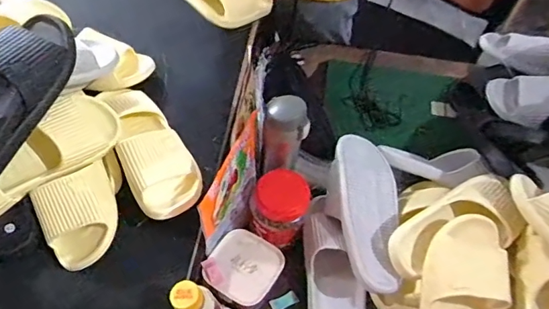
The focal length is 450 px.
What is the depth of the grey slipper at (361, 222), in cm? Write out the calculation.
Opposite edges: (364, 137), (368, 291)
Actual span across the view ≈ 25.2 cm
Apparent span = √((368 − 364)² + (291 − 137)²) = 154 px
Depth = focal length × actual span ÷ apparent span = 450 × 25.2 ÷ 154 = 73.6 cm
